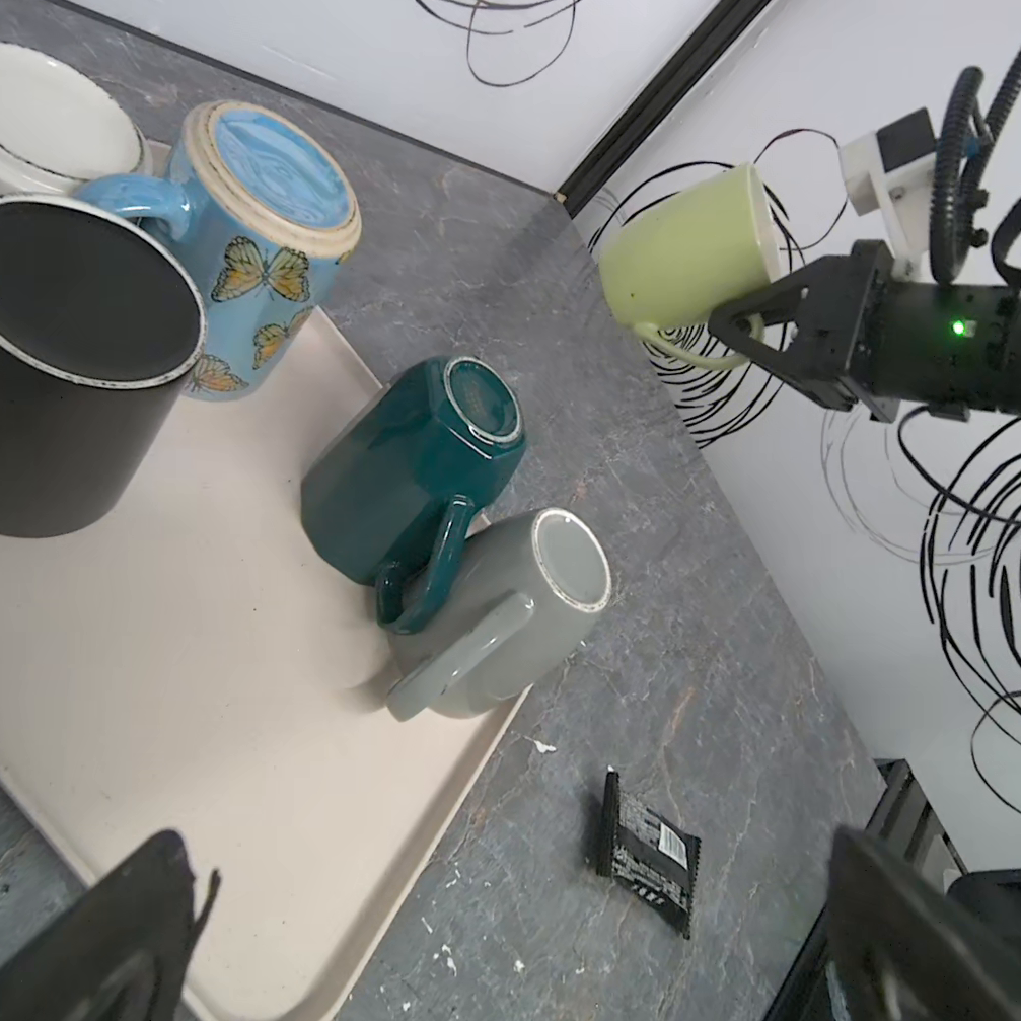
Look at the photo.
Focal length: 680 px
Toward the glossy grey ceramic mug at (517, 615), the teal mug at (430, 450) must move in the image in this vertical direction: down.
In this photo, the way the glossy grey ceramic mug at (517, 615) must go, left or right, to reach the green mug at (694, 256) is right.
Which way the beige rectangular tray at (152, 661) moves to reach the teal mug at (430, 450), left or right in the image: right.
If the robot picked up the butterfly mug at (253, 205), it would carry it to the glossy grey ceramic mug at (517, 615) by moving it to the right in the frame.
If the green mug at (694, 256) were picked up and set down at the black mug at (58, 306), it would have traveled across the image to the left.
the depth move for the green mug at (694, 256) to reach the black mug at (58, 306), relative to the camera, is closer
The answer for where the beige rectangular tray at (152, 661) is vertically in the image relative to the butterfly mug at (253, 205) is down.
